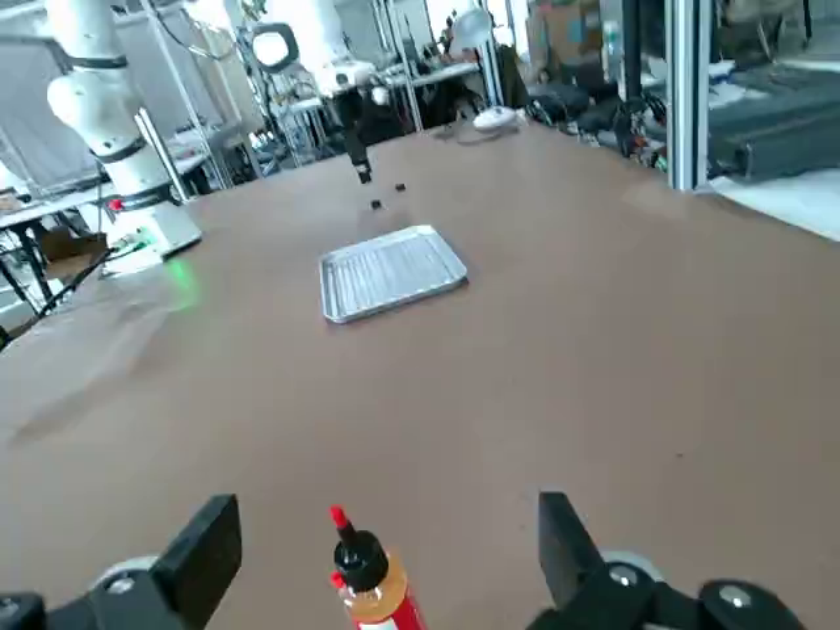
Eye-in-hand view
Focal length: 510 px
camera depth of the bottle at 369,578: 9 inches
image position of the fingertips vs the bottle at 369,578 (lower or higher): Higher
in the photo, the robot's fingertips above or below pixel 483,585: Above
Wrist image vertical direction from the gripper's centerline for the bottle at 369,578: Down
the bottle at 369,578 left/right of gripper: Left
